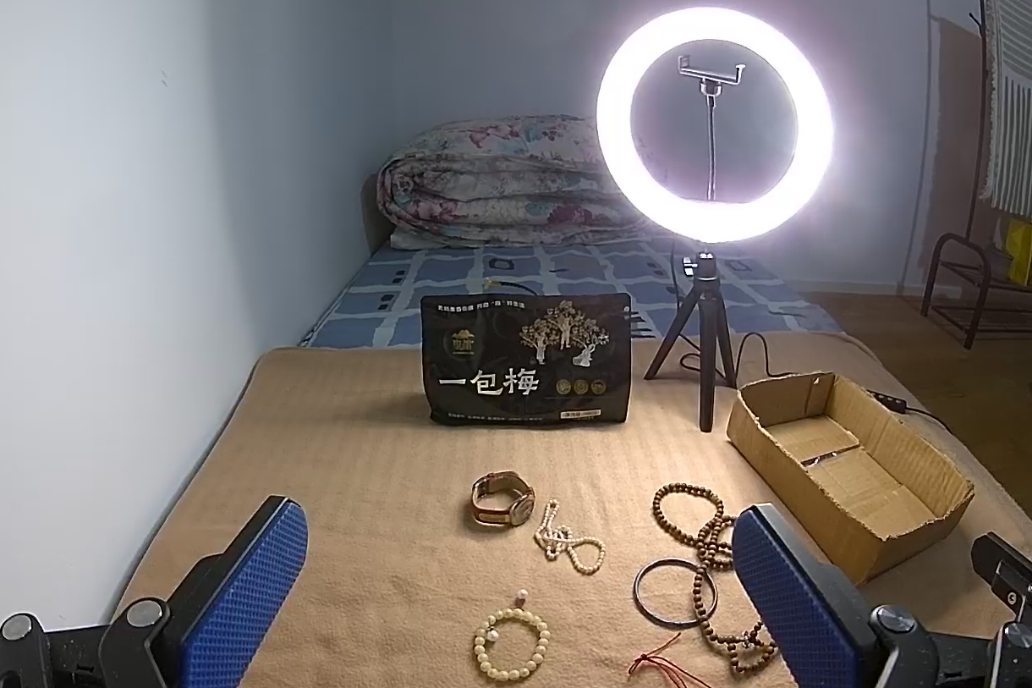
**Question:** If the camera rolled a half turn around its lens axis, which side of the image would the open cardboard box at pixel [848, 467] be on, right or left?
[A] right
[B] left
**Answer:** [B] left

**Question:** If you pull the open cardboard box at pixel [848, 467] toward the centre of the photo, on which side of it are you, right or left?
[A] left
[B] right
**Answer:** [A] left

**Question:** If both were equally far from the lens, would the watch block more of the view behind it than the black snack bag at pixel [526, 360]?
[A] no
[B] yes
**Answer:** [A] no

